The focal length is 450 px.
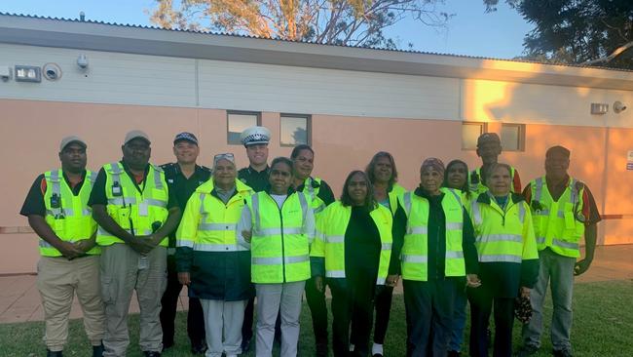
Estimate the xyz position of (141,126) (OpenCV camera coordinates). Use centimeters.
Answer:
(-303, -90, 777)

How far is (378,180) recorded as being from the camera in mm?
4117

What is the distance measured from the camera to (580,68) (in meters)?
9.96

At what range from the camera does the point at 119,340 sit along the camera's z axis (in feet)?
13.0

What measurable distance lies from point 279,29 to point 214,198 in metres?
19.2

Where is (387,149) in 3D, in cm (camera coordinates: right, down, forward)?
(146, -59, 924)

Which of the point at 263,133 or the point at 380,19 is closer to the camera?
the point at 263,133

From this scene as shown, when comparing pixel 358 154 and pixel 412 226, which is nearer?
pixel 412 226

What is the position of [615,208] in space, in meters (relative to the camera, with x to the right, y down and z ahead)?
(7.37, 0.73, 11.03)

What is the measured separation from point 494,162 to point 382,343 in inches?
88.6

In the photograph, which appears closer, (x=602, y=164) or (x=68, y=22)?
(x=68, y=22)

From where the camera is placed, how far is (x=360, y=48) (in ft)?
27.5

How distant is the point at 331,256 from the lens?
152 inches

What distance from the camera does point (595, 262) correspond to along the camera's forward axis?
8.88 metres

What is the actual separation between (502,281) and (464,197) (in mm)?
839

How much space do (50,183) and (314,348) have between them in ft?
9.57

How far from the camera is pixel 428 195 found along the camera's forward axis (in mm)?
3887

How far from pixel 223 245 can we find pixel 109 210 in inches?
40.3

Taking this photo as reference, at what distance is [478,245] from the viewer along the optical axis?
13.4 ft

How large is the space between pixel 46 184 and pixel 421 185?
3.27m

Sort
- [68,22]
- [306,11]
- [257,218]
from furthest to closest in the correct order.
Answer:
1. [306,11]
2. [68,22]
3. [257,218]

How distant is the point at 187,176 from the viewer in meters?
4.51

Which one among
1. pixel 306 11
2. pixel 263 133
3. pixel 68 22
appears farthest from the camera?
pixel 306 11
